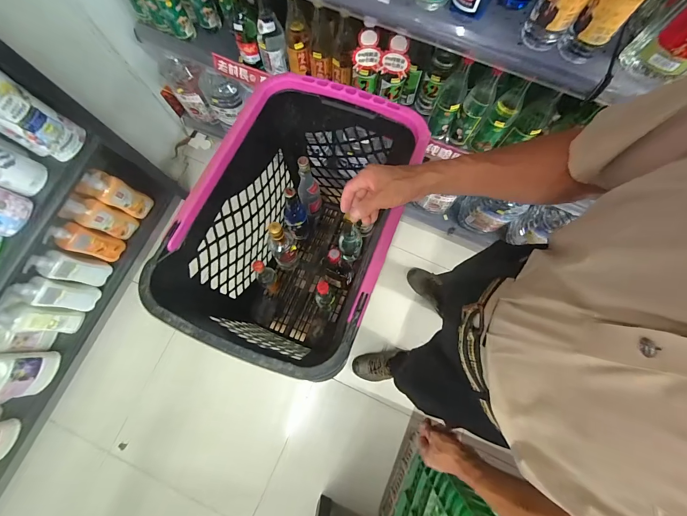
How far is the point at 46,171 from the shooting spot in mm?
819

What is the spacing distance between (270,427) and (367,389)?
479mm

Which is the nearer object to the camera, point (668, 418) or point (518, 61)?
point (668, 418)

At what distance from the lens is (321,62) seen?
0.802 metres

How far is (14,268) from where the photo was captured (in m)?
0.881

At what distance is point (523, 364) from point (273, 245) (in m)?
0.708

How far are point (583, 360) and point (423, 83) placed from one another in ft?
2.528

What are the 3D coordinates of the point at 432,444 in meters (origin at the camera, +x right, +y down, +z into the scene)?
(0.149, 0.313, 0.516)

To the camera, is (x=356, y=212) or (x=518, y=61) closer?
(x=356, y=212)

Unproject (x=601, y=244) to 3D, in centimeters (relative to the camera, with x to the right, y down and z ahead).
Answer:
(20.7, -1.1, 24.8)

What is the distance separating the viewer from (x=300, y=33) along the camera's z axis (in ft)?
2.671

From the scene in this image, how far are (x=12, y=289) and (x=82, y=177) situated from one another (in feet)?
1.266

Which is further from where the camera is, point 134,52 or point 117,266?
point 117,266

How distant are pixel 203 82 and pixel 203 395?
1.185m

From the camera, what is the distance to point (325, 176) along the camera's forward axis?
3.000 ft

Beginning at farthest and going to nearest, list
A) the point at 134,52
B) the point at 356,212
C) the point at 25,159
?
the point at 134,52 → the point at 25,159 → the point at 356,212

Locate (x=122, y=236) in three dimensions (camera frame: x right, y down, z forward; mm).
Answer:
(-822, -81, 1139)

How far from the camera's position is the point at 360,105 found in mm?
659

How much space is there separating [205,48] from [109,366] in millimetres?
1141

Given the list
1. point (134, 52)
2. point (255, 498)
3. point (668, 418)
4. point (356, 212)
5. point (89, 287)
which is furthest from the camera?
point (255, 498)

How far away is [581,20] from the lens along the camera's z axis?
48.3 centimetres

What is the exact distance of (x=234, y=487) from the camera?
1.203m

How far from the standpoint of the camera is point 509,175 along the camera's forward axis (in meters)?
0.395
